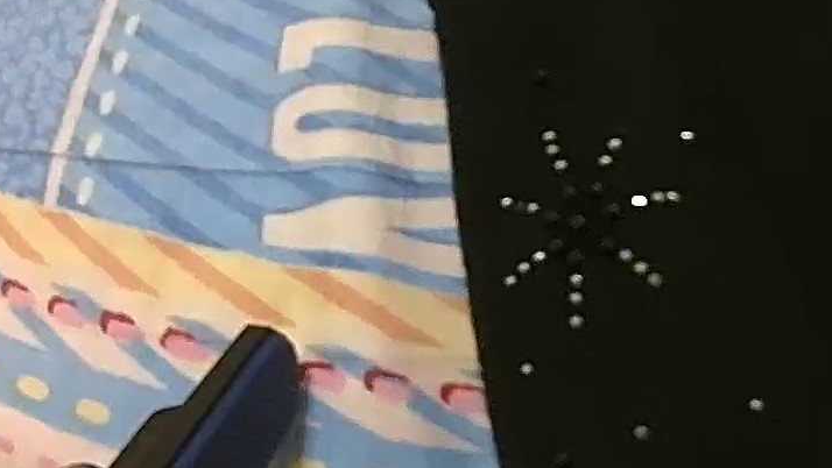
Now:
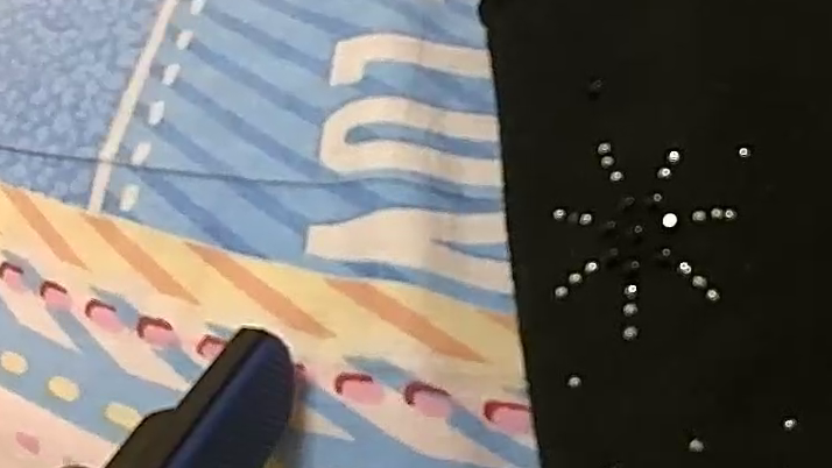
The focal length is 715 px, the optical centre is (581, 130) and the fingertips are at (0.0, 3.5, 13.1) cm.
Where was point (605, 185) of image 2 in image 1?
[550, 174]
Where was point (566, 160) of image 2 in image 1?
[513, 146]
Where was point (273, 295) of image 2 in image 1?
[231, 285]
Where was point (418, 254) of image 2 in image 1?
[372, 241]
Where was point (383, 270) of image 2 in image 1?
[339, 258]
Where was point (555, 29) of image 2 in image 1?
[504, 17]
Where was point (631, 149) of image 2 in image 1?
[576, 139]
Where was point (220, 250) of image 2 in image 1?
[178, 242]
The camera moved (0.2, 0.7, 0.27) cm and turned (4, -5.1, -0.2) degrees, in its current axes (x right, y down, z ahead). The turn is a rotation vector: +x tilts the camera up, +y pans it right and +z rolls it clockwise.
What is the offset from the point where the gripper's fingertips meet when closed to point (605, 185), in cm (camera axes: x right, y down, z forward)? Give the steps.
Match in image 1: (550, 174)
Lens distortion: small
Corrected for the turn = (550, 174) rotated by (-4, 5.1, 0.2) degrees = (613, 224)
Shift in y = 224 - 185 = 39 px
Pixels from centre = 224 - 130 = 94 px
Depth = (focal length * move down - pixels from centre * move ahead) / shift = (715 * 0.7 - 94 * 0.27) / 39 = (500.5 - 25.38) / 39 = 475.12 / 39 = 12.2 cm
Right of the camera = (x - centre x) * depth / focal length = (605 - 581) * 12.2 / 715 = 0.4 cm
Down from the camera = (y - centre y) * depth / focal length = (185 - 130) * 12.2 / 715 = 0.9 cm
From the fingertips = (right, down, depth) - fingertips = (0.4, 0.9, 12.2) - (0.0, 3.5, 13.1) = (0.4, -2.6, -0.9) cm
Would closing now pinch that exact spot? no
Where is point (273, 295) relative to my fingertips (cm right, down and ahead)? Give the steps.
Match in image 1: (231, 285)
Lens distortion: noticeable, but triangulation still works here
Corrected for the turn = (231, 285) rotated by (-4, 5.1, 0.2) degrees = (301, 330)
Shift in y = 330 - 295 = 35 px
Pixels from centre = 330 - 130 = 200 px
Depth = (focal length * move down - pixels from centre * move ahead) / shift = (715 * 0.7 - 200 * 0.27) / 35 = (500.5 - 54) / 35 = 446.5 / 35 = 12.8 cm
Right of the camera ≈ -6.0 cm
Down from the camera ≈ 3.2 cm
From the fingertips = (right, down, depth) - fingertips = (-6.0, 3.2, 12.8) - (0.0, 3.5, 13.1) = (-6.0, -0.3, -0.3) cm
Would closing now pinch that exact spot? no
